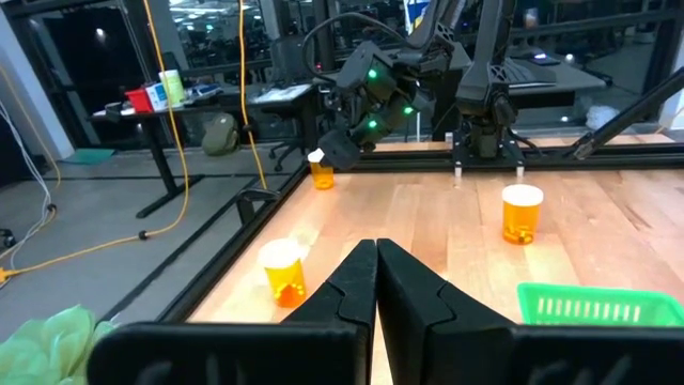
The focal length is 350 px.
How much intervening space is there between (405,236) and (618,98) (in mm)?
3946

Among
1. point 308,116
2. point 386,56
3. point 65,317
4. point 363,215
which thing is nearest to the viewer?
point 65,317

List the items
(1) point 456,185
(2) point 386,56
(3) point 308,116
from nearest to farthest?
(2) point 386,56 → (1) point 456,185 → (3) point 308,116

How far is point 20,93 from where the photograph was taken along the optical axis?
12.259 ft

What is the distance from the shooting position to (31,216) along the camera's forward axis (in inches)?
122.66

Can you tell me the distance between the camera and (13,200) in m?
3.530

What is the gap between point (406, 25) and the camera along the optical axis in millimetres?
1161

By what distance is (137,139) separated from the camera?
4.512 meters

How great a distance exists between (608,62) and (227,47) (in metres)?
3.734

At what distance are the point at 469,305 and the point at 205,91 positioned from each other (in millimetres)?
2728

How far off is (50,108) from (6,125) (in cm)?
44.2

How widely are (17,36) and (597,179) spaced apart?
17.319ft

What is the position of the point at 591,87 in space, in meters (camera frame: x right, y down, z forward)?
(0.645, -0.284, 0.893)

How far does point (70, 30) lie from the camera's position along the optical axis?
11.896ft

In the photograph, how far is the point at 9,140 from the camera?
373.6 cm

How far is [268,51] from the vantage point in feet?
11.449

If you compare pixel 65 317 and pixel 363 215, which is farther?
pixel 363 215

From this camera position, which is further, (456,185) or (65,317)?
(456,185)

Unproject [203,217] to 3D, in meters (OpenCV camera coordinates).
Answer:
(-1.073, 0.165, 2.611)

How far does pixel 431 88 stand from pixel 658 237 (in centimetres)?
35.6

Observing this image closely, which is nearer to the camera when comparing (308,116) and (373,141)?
(373,141)

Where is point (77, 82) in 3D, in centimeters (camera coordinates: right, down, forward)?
(-303.7, -128.1, 387.1)

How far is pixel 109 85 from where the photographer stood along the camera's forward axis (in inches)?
150.67
